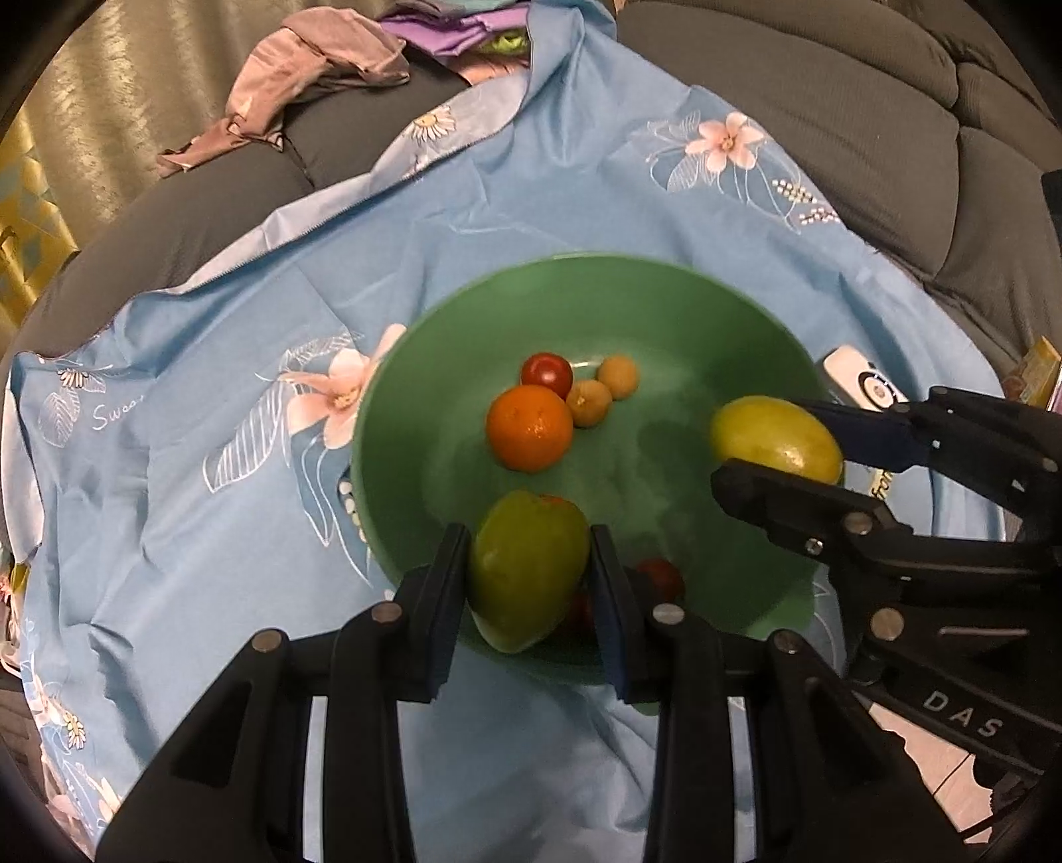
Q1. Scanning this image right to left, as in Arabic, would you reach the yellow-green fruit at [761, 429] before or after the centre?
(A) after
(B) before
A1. (B) before

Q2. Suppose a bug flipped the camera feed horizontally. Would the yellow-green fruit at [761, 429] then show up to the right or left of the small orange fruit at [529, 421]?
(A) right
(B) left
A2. (B) left

